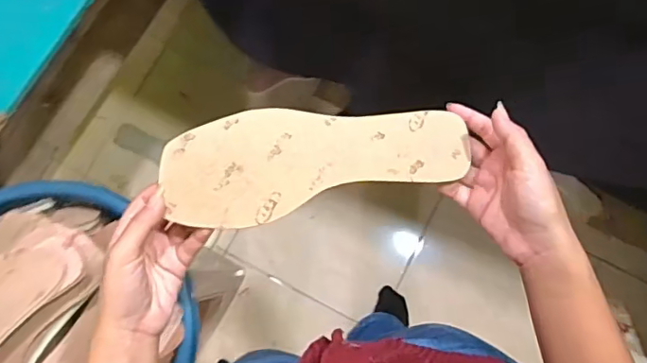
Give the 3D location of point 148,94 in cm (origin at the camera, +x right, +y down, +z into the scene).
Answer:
(-46.2, -23.2, 141.6)

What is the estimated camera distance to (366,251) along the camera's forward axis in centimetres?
127.2

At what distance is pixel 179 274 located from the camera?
0.42 metres

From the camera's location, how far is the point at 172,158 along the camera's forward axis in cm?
40.0

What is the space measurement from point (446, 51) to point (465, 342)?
0.42 m

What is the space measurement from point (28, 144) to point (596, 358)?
3.506ft

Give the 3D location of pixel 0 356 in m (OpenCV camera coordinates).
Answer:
(-0.323, 0.175, 0.534)

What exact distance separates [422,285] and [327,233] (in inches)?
9.89

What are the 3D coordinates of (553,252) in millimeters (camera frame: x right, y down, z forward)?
(160, 50, 371)

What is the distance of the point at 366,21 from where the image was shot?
33.63 inches

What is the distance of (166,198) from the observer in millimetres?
400

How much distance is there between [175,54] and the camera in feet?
4.66

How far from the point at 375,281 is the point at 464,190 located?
86.1 centimetres

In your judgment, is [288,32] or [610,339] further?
[288,32]

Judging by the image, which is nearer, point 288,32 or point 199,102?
point 288,32

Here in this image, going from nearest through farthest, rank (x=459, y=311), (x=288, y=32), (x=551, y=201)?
(x=551, y=201)
(x=288, y=32)
(x=459, y=311)

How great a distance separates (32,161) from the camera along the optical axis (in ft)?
3.57

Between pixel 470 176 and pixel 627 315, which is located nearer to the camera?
pixel 470 176

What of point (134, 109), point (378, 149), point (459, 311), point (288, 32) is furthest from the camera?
point (134, 109)

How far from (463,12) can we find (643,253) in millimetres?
839

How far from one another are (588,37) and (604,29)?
22 mm

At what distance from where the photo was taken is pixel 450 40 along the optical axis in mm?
760

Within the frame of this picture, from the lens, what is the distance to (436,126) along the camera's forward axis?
43.3cm
